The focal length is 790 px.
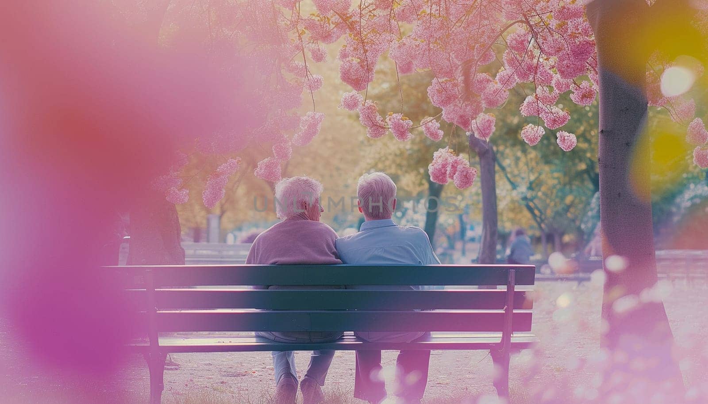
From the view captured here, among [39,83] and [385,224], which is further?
[39,83]

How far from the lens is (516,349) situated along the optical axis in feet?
16.2

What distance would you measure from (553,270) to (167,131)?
21133mm

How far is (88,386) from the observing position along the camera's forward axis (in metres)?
6.04

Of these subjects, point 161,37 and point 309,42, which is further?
point 161,37

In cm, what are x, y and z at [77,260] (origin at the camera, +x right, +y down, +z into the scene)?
(-215, 46, 617)

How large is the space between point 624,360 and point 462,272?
1.67 metres

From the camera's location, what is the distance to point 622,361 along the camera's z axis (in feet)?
18.0

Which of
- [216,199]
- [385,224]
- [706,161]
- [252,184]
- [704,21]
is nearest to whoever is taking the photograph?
[385,224]

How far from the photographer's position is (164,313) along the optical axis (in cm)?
479

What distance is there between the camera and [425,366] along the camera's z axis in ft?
16.8

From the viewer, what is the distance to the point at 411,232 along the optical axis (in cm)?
504

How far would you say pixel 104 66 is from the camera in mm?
7043

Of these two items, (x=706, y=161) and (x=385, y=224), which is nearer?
(x=385, y=224)

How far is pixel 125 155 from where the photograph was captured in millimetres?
7355

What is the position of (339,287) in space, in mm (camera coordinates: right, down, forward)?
(-92, 535, 4938)

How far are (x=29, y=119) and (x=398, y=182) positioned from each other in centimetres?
2530

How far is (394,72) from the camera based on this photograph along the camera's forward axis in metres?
22.0

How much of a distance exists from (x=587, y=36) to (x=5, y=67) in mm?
5122

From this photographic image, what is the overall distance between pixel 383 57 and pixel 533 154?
7940 millimetres

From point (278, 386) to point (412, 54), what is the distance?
13.4 ft

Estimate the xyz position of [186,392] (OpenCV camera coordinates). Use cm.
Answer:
(-131, 149, 621)

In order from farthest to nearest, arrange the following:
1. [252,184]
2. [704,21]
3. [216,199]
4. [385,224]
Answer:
[252,184] > [216,199] > [704,21] > [385,224]
